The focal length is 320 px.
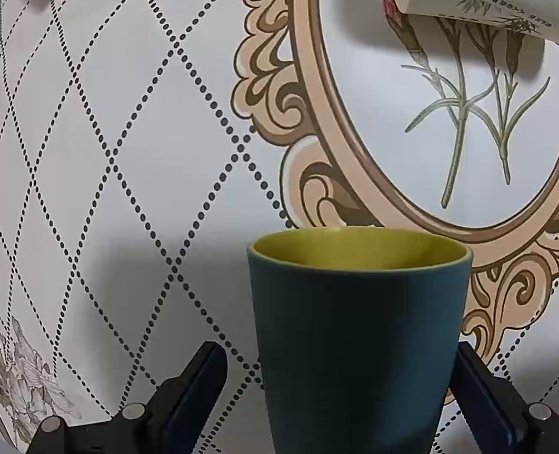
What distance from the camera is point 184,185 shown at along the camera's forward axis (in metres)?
0.140

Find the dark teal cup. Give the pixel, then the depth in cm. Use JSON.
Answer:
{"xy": [356, 366], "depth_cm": 7.2}

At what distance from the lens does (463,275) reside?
7.4 cm

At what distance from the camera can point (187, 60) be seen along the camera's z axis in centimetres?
13.2

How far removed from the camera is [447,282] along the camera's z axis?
2.76 inches

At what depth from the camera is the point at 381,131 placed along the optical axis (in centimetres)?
12.7

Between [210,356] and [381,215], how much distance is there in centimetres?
8.7

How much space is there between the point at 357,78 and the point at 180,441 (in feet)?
0.475

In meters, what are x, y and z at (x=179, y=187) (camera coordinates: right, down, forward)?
(-0.045, -0.018, 0.140)

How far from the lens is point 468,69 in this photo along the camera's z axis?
11.7 cm

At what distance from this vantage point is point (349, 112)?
0.127m

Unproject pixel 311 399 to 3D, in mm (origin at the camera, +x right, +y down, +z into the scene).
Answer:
(7, 46, 78)

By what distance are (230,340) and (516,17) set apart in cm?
19.0

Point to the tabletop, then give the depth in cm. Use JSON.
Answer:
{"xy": [121, 161], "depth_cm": 14.2}

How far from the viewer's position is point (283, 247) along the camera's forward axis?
113 millimetres

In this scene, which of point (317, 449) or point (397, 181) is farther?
point (397, 181)

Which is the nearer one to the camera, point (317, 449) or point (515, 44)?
point (317, 449)

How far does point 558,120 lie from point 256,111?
15.1 centimetres

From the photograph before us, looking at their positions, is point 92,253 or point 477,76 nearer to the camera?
point 477,76
